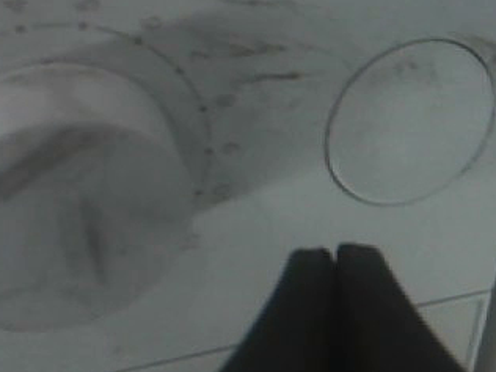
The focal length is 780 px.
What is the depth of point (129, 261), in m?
0.117
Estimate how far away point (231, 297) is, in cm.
14.9
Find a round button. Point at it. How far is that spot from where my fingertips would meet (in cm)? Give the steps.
Where the fingertips would meet: pixel (330, 305), depth ≈ 12.0 cm
Round button: pixel (408, 121), depth ≈ 14.6 cm
Forward = object depth - fingertip depth = 14.6 - 12.0 = 2.6 cm
Right of the fingertips ≈ 1.5 cm
Down from the fingertips ≈ -2.8 cm
Straight-line distance = √(forward² + right² + down²) = √(2.6² + 1.5² + (-2.8)²) = 4.1 cm
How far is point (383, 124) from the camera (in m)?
0.144
